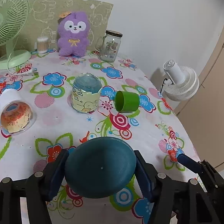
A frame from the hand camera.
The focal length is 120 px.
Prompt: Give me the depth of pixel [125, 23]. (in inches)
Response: Maybe 20 inches.

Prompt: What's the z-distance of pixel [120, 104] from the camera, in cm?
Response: About 31 centimetres.

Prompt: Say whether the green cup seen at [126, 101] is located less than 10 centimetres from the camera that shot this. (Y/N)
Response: N

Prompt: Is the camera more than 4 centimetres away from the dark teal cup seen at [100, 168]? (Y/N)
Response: Y

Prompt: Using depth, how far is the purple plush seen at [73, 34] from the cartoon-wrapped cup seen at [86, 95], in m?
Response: Estimated: 0.35 metres.

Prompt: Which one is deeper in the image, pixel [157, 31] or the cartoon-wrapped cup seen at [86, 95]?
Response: My answer is pixel [157, 31].

